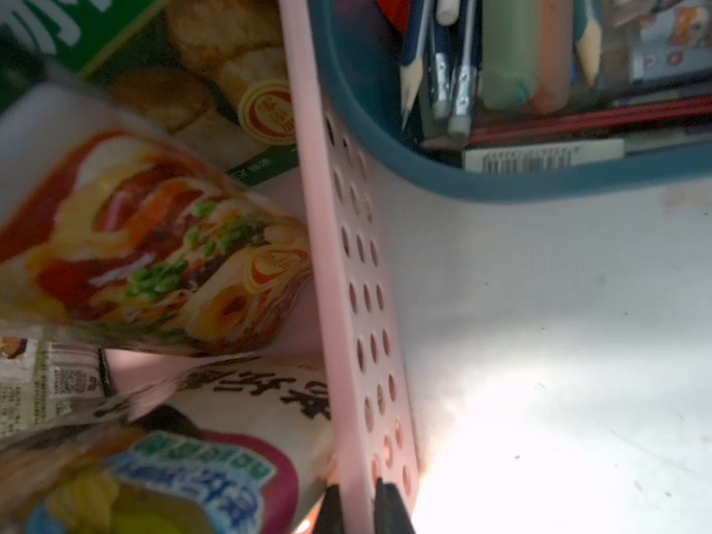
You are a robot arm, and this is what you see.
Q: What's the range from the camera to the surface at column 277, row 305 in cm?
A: 15.2
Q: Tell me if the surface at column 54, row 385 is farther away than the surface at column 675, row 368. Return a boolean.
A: true
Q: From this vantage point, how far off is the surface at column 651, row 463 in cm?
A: 12.8
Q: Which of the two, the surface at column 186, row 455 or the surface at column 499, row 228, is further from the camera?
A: surface at column 499, row 228
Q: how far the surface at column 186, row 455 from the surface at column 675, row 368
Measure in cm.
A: 14.8
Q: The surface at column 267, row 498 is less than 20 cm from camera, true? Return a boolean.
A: true
